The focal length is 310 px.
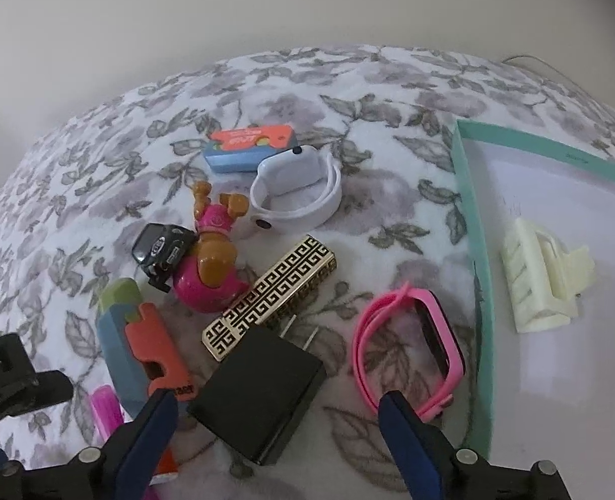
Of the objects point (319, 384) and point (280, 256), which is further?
point (280, 256)

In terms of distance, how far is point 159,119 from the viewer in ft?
1.079

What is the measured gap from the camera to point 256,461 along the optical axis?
97 mm

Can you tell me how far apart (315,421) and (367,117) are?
0.756 feet

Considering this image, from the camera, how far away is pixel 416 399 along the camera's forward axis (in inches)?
4.97

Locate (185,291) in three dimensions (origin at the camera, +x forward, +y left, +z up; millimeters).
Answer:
(145, 61, -19)

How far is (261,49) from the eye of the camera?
1.310ft

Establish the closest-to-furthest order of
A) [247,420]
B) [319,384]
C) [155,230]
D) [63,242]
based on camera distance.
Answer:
[247,420]
[319,384]
[155,230]
[63,242]

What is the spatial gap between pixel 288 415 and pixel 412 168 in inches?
6.95

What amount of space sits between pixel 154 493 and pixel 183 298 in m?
0.109

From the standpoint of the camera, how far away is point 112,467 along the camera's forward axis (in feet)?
0.171

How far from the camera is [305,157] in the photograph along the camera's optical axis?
18.7cm

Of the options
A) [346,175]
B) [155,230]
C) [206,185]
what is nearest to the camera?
[155,230]

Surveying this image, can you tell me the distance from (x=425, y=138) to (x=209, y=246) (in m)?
0.182

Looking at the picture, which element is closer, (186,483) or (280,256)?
(186,483)

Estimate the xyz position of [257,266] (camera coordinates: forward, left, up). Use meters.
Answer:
(0.180, 0.029, -0.009)

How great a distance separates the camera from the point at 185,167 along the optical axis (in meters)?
0.247

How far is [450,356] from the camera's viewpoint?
0.386 ft

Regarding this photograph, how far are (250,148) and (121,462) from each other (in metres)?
0.207

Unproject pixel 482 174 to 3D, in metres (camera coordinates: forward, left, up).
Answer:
(0.190, -0.124, 0.058)

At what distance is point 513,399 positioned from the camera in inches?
4.45

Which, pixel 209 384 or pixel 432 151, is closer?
pixel 209 384

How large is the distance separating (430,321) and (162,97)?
43.8cm
